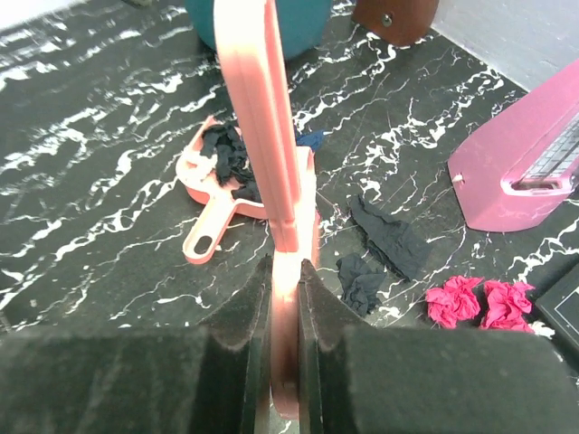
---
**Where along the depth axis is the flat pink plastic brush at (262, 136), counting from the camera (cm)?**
7.8

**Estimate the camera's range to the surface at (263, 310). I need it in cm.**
9.0

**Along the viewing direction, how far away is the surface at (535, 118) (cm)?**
32.6

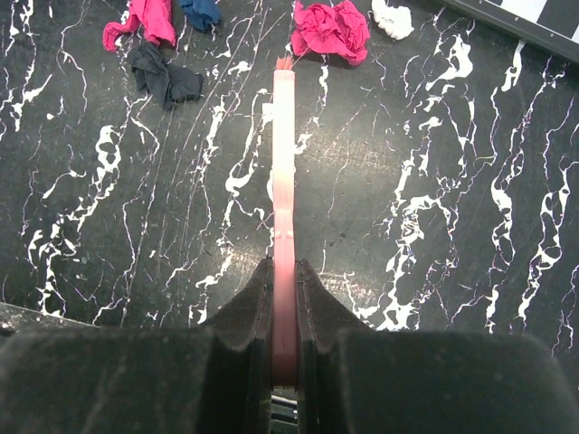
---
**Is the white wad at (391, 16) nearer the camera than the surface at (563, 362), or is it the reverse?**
white wad at (391, 16)

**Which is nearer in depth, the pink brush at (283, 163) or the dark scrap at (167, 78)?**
pink brush

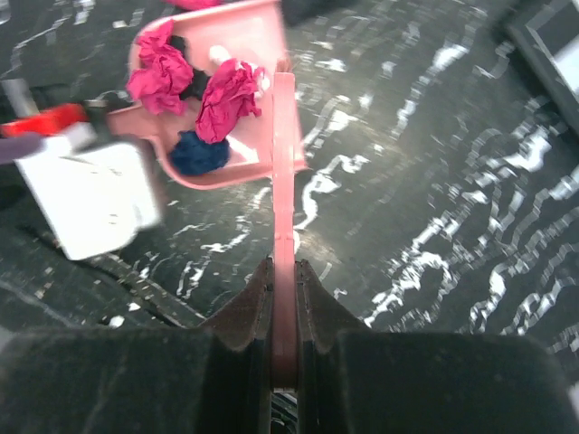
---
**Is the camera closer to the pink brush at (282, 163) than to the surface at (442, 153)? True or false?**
True.

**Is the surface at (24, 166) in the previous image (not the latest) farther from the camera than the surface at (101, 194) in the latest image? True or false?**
True.

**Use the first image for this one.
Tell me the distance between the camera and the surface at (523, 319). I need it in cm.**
36.2

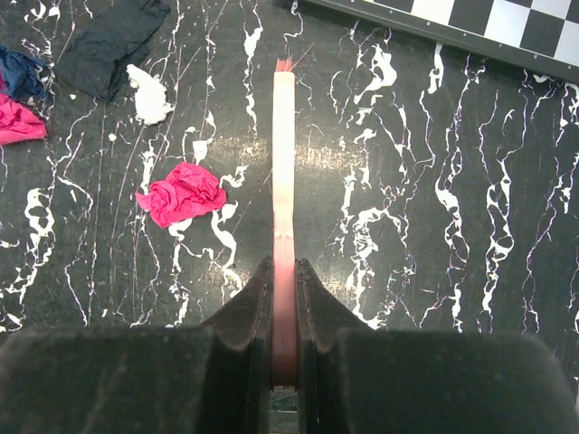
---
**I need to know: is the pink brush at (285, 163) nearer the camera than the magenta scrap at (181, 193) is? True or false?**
True.

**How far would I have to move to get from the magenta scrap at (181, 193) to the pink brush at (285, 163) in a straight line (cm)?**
17.6

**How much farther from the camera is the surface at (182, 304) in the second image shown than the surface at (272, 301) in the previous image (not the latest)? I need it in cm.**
26.2

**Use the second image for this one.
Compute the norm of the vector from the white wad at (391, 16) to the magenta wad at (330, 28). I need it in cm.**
6.3

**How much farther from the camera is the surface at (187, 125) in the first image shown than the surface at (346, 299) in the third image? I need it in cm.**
6.4

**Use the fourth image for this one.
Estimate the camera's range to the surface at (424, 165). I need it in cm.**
34.7

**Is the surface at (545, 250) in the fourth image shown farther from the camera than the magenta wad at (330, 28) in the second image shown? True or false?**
True.

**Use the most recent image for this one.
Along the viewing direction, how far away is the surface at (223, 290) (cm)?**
34.4

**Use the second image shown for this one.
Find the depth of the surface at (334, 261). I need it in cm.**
35.6

